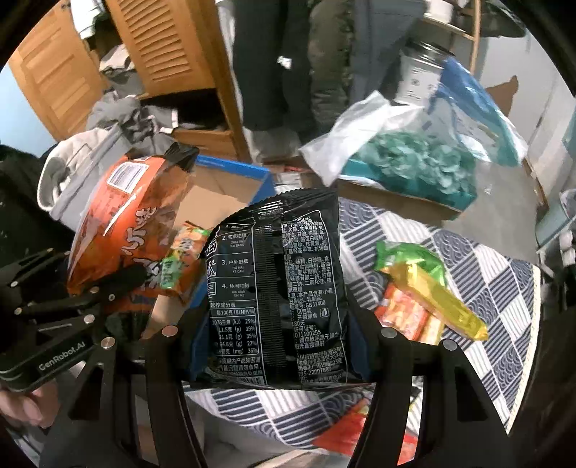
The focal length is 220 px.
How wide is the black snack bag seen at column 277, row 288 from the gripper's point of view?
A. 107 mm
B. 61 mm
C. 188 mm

B

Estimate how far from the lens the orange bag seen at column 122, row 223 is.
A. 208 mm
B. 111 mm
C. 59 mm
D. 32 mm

B

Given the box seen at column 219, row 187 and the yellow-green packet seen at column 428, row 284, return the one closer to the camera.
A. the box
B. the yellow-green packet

B

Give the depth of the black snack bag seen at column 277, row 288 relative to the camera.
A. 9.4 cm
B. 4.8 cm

A

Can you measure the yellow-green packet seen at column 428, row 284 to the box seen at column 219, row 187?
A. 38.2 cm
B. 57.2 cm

A

